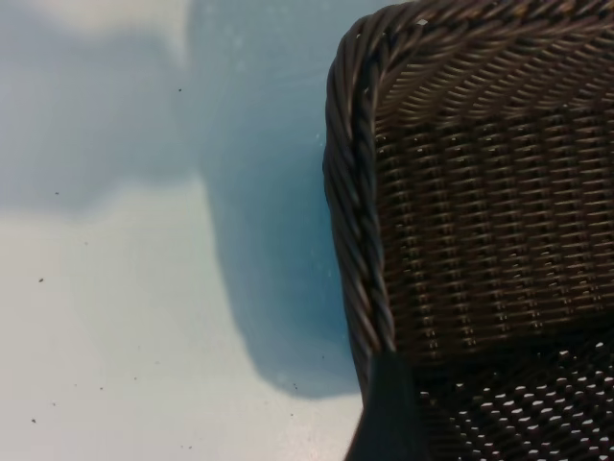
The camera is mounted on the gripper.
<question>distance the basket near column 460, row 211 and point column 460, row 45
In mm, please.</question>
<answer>61</answer>
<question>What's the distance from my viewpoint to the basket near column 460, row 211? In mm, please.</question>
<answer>162</answer>
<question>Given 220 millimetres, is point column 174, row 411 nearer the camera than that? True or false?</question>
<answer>true</answer>
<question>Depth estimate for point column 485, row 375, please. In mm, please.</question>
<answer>163</answer>
